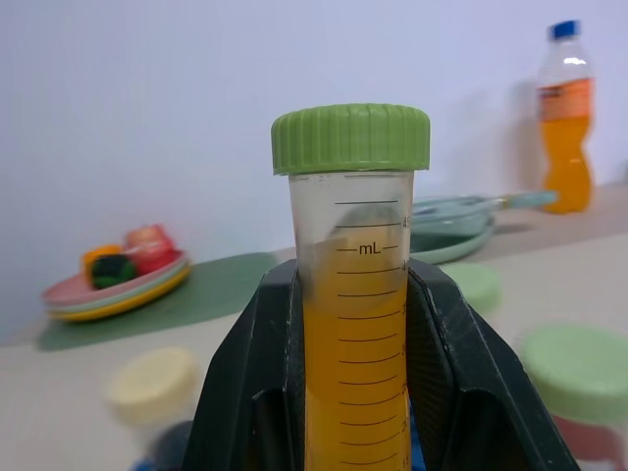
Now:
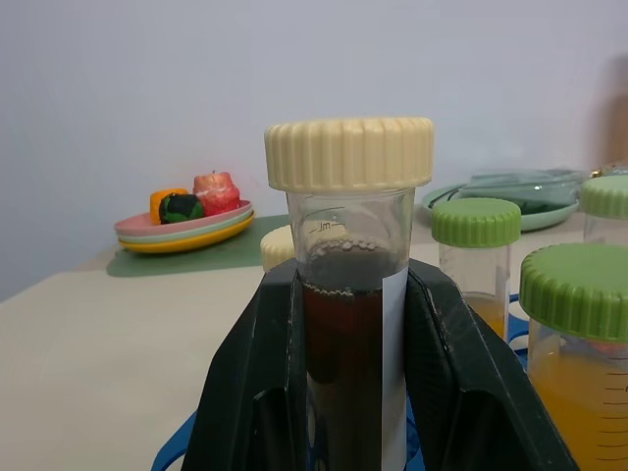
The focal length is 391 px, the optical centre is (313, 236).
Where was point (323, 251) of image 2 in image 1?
moved
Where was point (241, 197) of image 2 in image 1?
[175, 249]
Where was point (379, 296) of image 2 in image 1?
moved
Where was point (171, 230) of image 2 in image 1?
[100, 296]
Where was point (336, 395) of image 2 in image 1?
moved
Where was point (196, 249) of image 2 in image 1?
[132, 309]
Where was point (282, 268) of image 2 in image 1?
on the gripper
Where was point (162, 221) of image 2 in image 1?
[94, 284]
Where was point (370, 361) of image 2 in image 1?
moved
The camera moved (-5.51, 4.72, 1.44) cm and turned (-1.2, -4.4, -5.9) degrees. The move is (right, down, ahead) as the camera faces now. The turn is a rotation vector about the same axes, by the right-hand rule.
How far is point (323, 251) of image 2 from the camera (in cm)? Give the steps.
In image 1: it moved, so can't triangulate
Depth ≈ 7.7 cm
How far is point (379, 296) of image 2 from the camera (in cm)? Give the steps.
In image 1: it moved, so can't triangulate
Depth ≈ 7.6 cm
